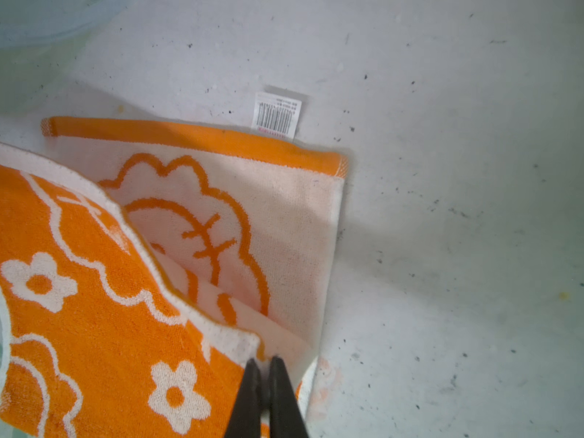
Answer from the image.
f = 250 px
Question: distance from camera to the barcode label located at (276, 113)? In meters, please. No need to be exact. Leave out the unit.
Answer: 0.16

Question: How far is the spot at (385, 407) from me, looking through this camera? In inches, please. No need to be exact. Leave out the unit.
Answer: 6

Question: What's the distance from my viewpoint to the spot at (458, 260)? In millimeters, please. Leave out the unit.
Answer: 148

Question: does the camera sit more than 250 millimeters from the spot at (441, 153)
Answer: no

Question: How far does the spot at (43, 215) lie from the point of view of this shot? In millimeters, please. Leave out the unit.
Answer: 164

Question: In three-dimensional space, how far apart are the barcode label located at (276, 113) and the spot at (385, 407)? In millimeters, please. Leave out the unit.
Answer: 185

